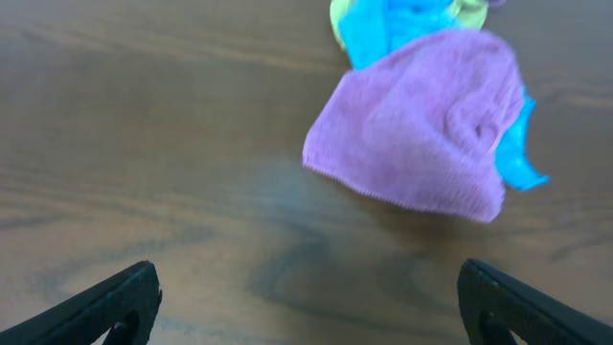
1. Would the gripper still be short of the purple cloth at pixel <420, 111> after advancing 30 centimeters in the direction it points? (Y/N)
N
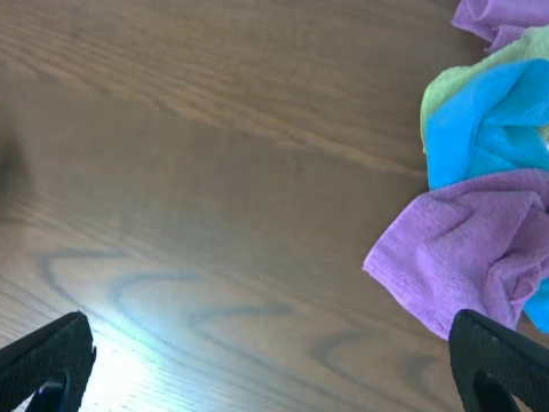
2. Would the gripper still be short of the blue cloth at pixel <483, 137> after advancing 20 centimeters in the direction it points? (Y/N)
Y
